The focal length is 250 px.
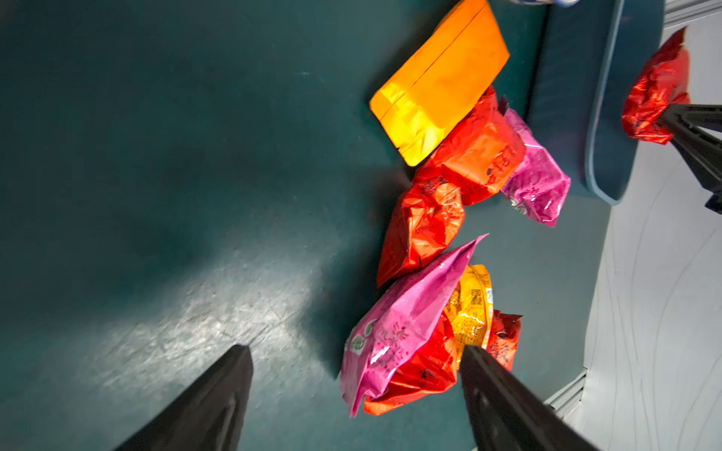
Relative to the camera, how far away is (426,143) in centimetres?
17.4

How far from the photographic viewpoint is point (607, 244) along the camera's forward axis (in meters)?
0.518

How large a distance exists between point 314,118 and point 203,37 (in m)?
0.060

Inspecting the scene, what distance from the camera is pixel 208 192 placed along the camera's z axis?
12.4 centimetres

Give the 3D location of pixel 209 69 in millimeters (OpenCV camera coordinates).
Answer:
(-70, -66, 117)

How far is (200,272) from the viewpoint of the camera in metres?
0.127

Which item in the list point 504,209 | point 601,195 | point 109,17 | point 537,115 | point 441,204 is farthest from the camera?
point 504,209

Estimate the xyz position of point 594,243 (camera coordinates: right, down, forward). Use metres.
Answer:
(0.436, 0.039, 0.467)

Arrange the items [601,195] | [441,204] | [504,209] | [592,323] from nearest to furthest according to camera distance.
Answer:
[441,204] < [601,195] < [504,209] < [592,323]

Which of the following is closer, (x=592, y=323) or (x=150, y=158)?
(x=150, y=158)

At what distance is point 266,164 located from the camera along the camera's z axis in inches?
5.39

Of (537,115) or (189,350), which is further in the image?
(537,115)

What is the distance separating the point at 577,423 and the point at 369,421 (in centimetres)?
68.7

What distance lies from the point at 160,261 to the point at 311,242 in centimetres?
7.5

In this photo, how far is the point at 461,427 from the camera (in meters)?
0.292

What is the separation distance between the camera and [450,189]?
0.569ft

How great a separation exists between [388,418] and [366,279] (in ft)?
0.414

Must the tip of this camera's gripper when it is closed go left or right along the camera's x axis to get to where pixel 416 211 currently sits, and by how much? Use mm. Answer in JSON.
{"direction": "right", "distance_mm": 37}

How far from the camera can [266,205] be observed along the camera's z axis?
14.0cm

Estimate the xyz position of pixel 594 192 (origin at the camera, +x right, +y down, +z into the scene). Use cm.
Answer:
(20.5, -2.3, 21.9)

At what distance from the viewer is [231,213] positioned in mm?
131

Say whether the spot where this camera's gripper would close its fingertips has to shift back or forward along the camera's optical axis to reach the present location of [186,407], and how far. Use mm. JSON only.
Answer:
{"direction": "back", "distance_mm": 33}

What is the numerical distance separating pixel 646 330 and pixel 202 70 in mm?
776

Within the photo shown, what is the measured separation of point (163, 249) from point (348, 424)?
0.176 meters

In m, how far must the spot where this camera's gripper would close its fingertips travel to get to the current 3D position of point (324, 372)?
0.098

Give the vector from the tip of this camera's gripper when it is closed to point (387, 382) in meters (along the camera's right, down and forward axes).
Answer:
(0.016, 0.035, 0.047)
